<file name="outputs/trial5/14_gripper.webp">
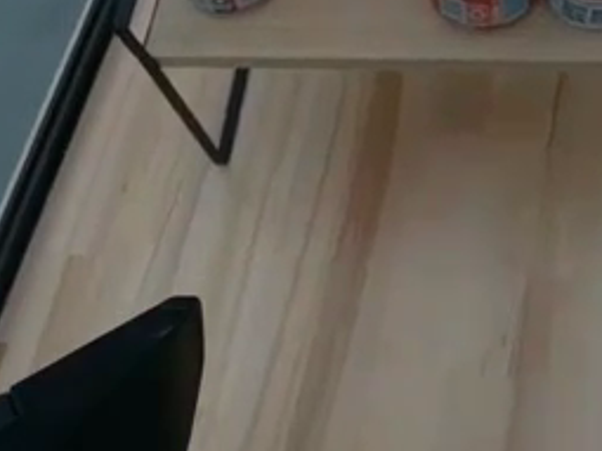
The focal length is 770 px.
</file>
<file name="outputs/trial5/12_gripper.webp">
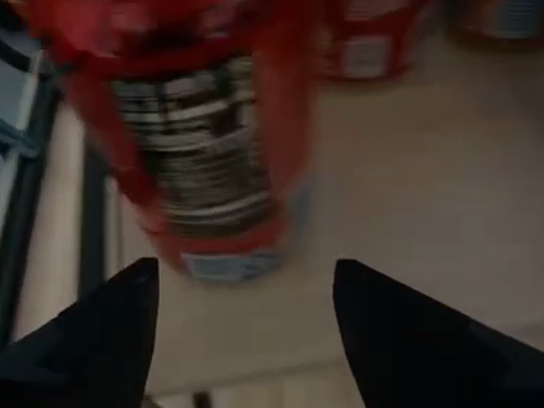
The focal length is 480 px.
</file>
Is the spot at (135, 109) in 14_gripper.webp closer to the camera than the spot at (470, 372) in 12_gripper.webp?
no

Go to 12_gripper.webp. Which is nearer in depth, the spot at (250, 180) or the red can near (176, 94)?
the red can near (176, 94)

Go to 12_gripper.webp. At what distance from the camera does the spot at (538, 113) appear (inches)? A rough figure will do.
about 8 inches

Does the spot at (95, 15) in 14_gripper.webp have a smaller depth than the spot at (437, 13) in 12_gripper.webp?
no

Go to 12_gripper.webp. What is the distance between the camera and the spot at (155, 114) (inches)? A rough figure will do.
about 4 inches

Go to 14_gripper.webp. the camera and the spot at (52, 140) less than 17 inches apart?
no

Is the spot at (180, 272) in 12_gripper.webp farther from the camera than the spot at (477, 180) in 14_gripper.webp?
no

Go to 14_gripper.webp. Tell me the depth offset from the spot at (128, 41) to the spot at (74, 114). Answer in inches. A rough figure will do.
about 7 inches

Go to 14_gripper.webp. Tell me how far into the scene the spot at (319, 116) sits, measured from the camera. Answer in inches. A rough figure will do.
about 24 inches

